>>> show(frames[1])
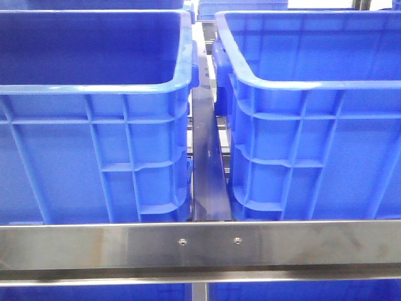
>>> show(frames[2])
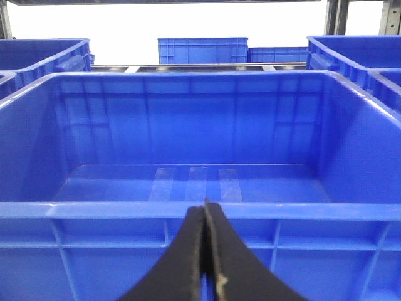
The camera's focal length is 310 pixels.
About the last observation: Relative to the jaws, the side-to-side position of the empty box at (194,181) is 0.3 inches left.
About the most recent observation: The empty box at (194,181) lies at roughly 18.3 inches from the camera.
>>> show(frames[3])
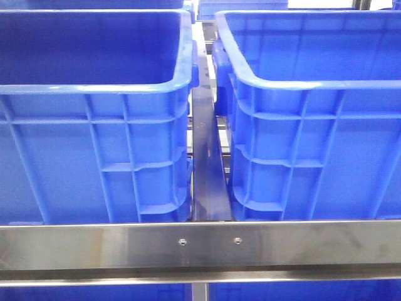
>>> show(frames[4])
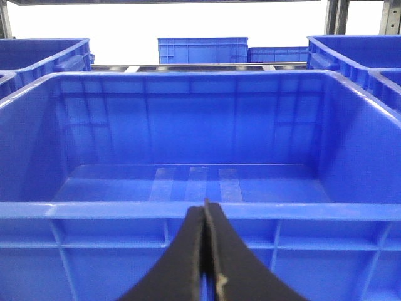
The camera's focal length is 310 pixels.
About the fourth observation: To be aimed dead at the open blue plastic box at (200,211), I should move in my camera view up.
